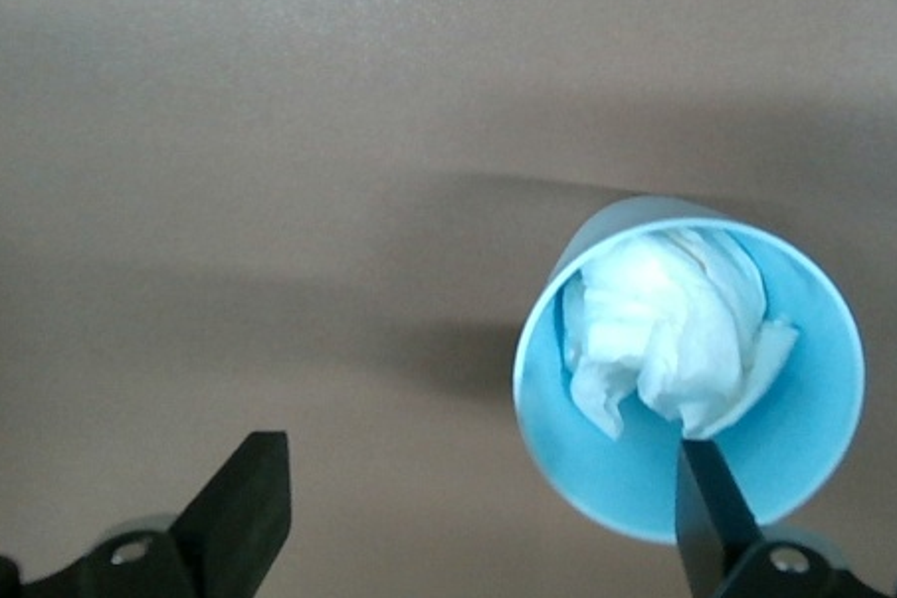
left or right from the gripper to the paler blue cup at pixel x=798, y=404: right
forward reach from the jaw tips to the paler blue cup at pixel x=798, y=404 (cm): 2.9
